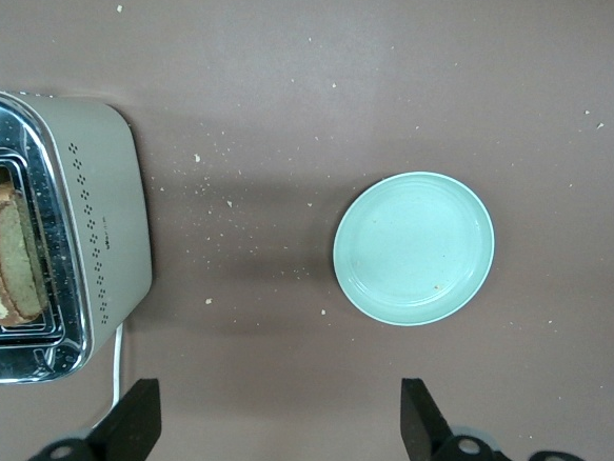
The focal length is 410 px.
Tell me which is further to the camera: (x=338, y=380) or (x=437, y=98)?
(x=338, y=380)

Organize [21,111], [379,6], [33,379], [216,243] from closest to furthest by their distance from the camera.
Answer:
[21,111] → [33,379] → [379,6] → [216,243]

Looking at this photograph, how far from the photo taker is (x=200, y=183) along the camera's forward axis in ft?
1.620

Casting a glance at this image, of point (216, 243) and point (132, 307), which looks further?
point (216, 243)

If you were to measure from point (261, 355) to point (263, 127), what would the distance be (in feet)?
0.993

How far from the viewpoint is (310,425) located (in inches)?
23.33

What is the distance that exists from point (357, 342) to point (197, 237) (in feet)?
0.840

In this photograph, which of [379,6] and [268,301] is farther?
[268,301]

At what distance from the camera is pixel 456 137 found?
1.595ft

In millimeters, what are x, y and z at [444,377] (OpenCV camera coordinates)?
(196, 208, 575)

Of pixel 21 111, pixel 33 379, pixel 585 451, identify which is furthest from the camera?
pixel 585 451

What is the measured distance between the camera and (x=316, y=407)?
1.917ft

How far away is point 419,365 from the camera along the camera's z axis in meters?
0.569

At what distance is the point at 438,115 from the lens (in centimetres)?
47.9

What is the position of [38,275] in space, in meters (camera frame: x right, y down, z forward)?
(-0.218, 0.036, 0.329)

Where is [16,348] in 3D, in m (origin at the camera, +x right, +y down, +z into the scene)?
(-0.250, 0.102, 0.348)

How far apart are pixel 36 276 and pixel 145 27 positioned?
0.950 feet

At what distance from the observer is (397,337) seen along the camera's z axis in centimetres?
55.6

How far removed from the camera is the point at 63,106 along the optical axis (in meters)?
0.356

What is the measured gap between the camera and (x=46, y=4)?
17.30 inches

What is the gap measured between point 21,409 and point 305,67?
60.7 centimetres

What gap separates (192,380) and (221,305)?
124 mm

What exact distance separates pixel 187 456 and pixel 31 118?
51.8 cm
